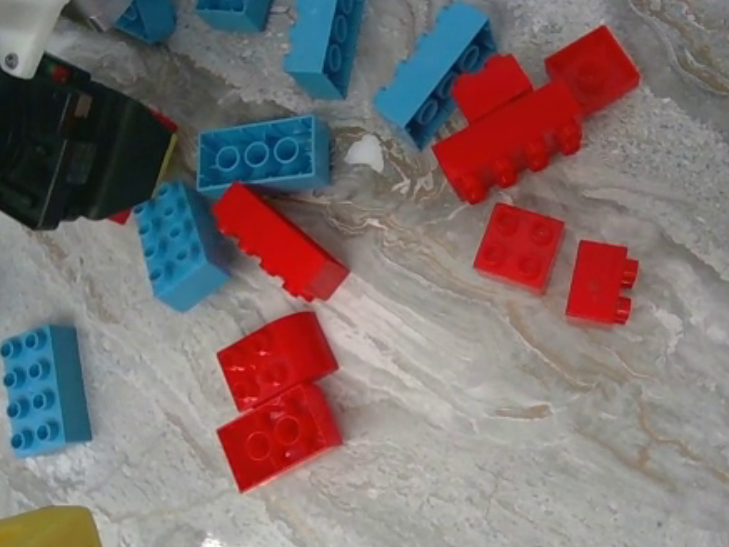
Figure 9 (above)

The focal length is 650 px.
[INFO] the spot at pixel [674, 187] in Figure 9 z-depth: 28.0 centimetres
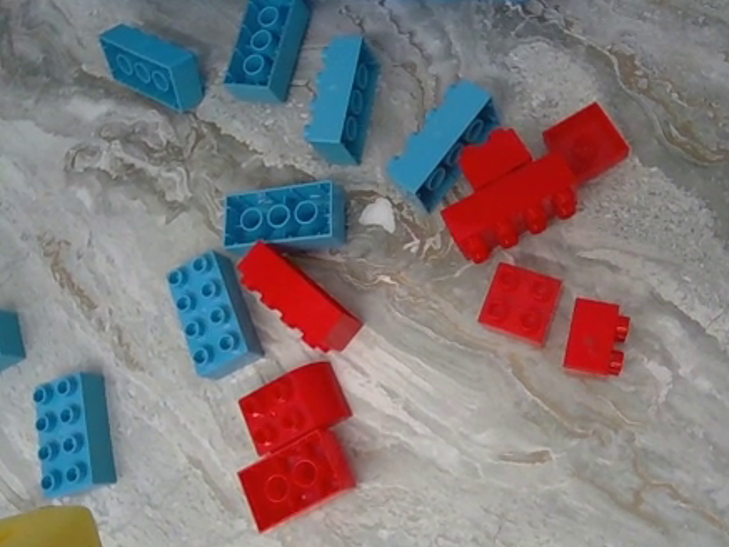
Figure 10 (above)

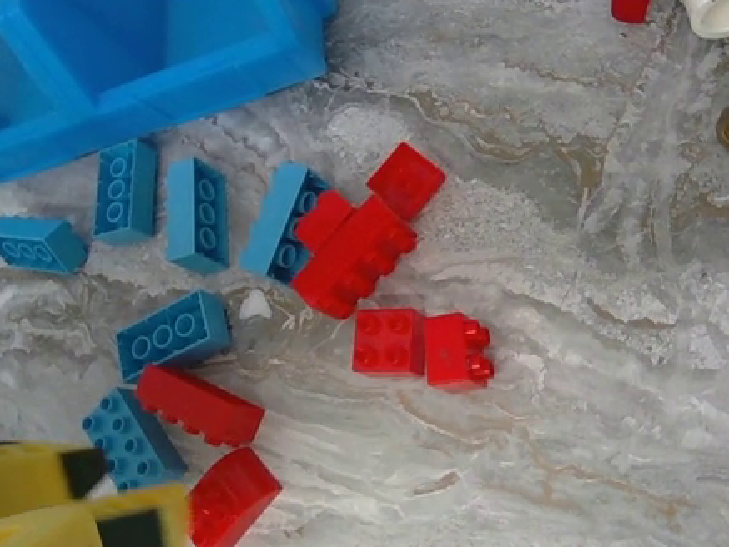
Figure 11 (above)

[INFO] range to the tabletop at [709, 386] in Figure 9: 26.1 centimetres
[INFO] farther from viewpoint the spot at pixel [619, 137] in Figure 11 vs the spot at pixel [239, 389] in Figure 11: The spot at pixel [239, 389] in Figure 11
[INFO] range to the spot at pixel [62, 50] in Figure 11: 39.3 centimetres
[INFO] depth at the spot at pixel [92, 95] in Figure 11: 40.7 centimetres
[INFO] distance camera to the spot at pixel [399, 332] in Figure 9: 30.9 centimetres
